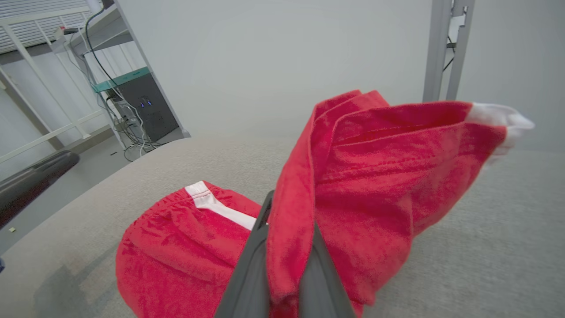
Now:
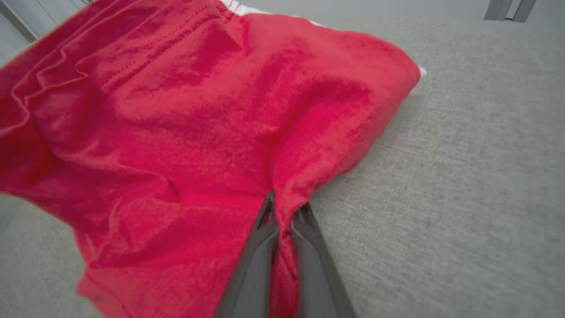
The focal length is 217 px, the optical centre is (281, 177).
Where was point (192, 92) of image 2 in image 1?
[215, 235]
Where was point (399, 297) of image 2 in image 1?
out of view
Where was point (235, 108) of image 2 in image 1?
[239, 244]
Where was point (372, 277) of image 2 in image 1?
out of view
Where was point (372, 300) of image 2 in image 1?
out of view
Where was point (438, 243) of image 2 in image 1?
out of view
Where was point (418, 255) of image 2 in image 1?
out of view
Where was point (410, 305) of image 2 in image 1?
out of view
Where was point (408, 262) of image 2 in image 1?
out of view
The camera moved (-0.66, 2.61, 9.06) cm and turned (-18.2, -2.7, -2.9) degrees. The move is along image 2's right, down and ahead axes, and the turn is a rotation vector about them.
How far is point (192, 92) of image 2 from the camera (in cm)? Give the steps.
In image 1: (215, 235)
Lens distortion: small
Without the rotation = (215, 235) rotated by (18.2, 2.7, 2.9) degrees = (227, 161)
Shift in y = 161 - 92 = 69 px
Pixels from centre = 161 - 177 = -16 px
Depth = (focal length * move down - pixels from centre * move ahead) / shift = (217 * 2.61 - (-16) * 9.06) / 69 = (566.37 - (-144.96)) / 69 = 711.33 / 69 = 10.3 cm
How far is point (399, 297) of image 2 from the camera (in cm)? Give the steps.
In image 1: out of view, so can't triangulate
Estimated depth ~ 7.5 cm
